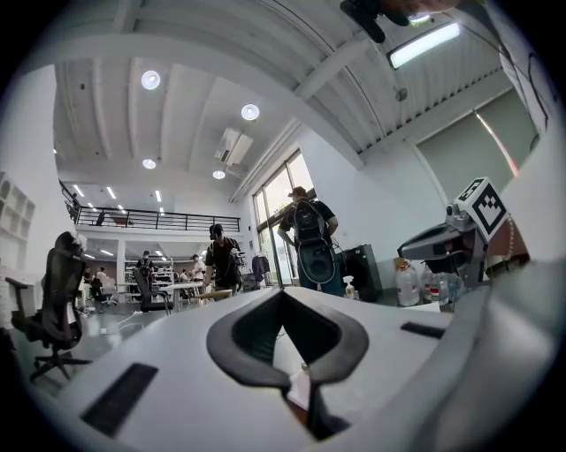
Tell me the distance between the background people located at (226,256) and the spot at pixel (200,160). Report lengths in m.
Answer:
5.52 metres
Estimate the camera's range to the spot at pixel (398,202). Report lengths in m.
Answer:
2.02 metres
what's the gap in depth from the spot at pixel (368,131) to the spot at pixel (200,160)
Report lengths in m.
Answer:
3.23 metres
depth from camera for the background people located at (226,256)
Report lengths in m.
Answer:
1.80 metres
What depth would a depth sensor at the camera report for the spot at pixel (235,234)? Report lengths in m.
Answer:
6.52 metres
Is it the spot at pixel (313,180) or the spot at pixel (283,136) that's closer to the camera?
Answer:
The spot at pixel (313,180)
